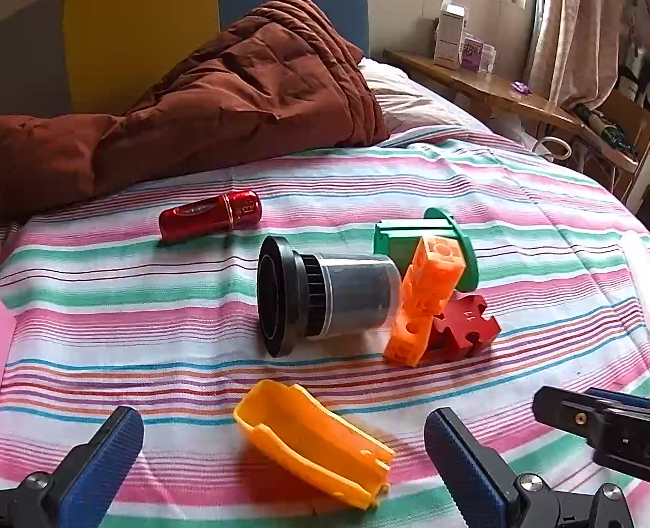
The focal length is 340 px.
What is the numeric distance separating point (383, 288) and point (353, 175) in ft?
0.569

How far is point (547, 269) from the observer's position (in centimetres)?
25.2

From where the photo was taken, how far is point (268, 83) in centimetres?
33.1

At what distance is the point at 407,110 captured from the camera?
1.455 feet

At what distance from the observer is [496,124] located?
85.7 centimetres

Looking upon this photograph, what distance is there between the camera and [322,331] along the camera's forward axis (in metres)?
0.152

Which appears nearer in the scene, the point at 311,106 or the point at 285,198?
the point at 285,198

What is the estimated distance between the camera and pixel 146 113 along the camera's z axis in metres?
0.256

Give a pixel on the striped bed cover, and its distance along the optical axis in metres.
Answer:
(187,320), 0.176 metres

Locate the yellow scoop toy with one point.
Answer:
(313,443)

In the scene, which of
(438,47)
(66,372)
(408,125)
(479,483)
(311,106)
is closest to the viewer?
(479,483)

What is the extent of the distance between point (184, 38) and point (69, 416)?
0.791 m

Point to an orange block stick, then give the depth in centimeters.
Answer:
[429, 293], 16.3 centimeters

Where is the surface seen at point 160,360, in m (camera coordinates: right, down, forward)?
(-0.084, 0.049, 0.155)

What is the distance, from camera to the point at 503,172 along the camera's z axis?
1.210 feet

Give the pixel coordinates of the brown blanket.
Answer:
(231, 100)

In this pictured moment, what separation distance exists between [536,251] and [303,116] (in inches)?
9.90

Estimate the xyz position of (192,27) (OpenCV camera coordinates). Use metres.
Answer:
(-0.273, -0.558, 0.591)

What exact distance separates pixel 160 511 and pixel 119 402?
0.195 feet

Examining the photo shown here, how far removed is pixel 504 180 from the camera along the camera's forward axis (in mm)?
354

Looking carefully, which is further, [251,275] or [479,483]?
[251,275]

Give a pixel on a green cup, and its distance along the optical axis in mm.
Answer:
(395, 241), 201 mm

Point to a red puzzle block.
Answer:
[468, 320]
